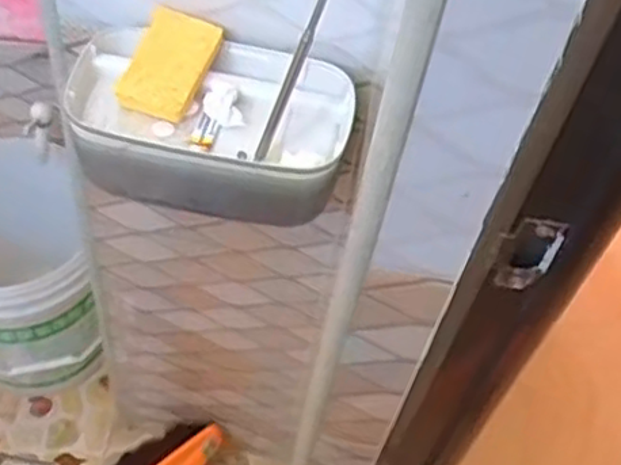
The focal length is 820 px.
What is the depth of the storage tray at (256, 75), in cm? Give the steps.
Endpoints: (61, 97), (342, 153)
Real size ≈ 24.5 cm
Apparent size = sqrt((342 - 61)^2 + (153 - 97)^2) = 287 px
Depth = focal length * real size / apparent size = 820 * 24.5 / 287 = 70.0 cm
